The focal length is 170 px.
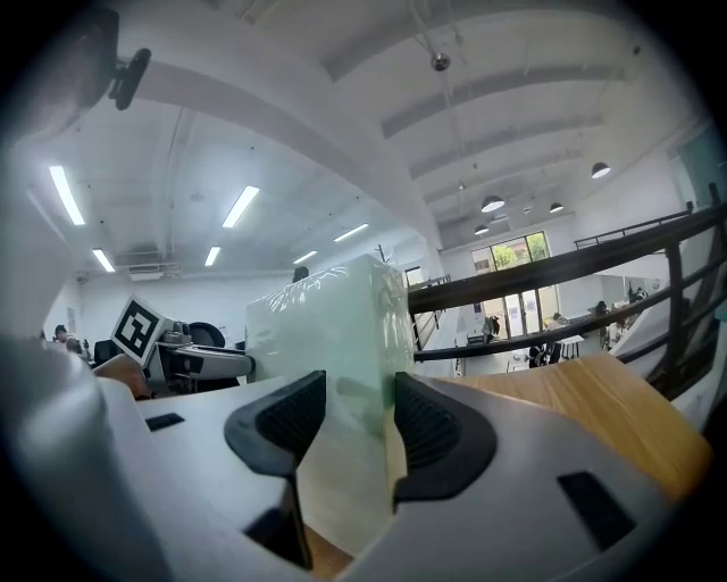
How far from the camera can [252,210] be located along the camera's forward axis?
367.5 cm

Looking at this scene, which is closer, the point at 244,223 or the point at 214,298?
the point at 244,223

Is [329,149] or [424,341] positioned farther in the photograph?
[424,341]

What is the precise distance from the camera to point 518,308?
612.4 centimetres

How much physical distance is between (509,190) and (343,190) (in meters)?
5.68

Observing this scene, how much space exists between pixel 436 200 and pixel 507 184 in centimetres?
257.3

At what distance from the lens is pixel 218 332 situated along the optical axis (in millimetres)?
632

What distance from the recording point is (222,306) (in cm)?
481.0

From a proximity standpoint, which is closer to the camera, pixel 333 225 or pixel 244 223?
pixel 244 223

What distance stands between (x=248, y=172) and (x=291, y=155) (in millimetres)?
887

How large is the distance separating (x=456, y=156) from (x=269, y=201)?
4.70m

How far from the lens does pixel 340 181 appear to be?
12.575 ft

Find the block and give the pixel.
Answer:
(329,330)

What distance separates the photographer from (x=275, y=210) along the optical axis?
4.08 meters

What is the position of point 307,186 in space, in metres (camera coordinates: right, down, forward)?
(-1.295, -2.479, 3.684)

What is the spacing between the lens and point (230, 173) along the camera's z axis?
2.35 m

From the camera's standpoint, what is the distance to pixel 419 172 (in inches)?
147.70

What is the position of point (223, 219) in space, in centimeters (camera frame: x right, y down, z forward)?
(-342.2, -174.2, 342.9)
